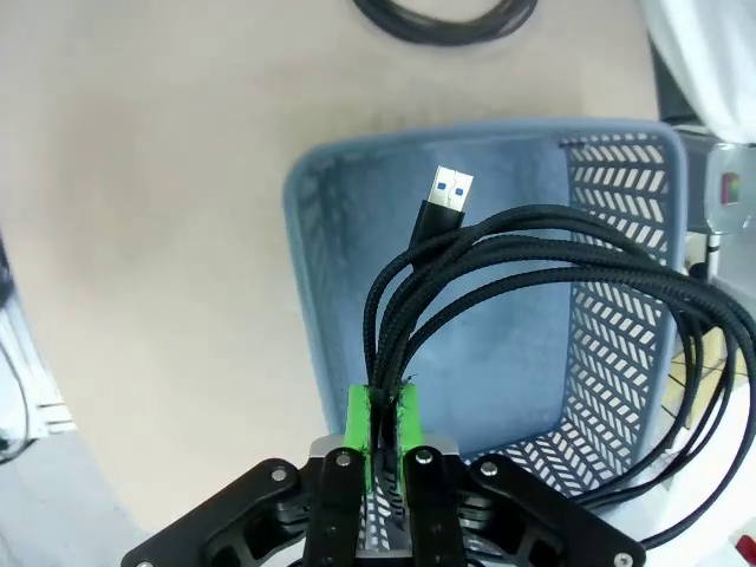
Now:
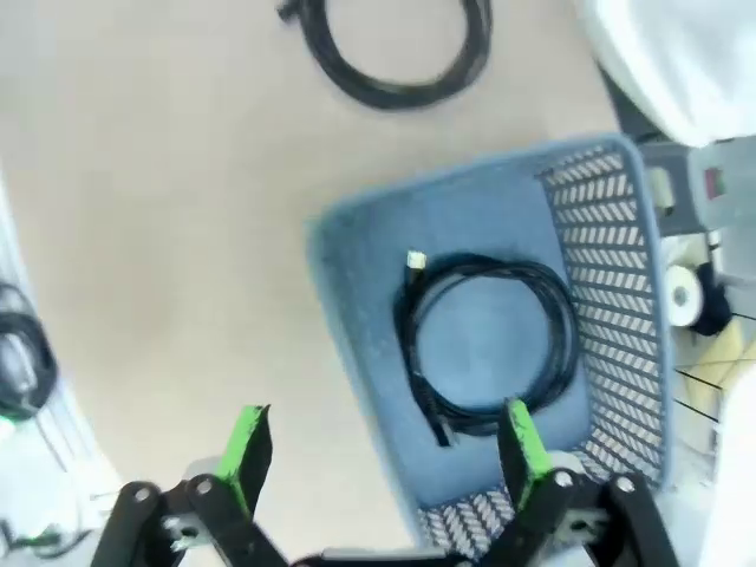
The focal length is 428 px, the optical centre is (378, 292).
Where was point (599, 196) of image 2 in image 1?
[628, 185]
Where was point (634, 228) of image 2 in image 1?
[660, 230]
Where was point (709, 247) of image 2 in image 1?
[708, 248]
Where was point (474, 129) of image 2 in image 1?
[503, 81]
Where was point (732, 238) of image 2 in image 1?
[734, 245]
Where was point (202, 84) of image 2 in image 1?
out of view
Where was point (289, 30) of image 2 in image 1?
out of view
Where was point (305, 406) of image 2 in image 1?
[269, 351]
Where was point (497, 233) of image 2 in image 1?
[507, 199]
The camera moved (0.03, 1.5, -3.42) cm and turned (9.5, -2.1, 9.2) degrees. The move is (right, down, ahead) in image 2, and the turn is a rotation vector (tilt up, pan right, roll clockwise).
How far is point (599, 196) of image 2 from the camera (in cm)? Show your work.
Match in image 1: (628, 185)
Lens distortion: too large to triangulate
Estimated depth ≈ 28.6 cm
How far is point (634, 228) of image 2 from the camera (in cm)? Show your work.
Match in image 1: (660, 230)
Lens distortion: too large to triangulate
Estimated depth ≈ 25.9 cm
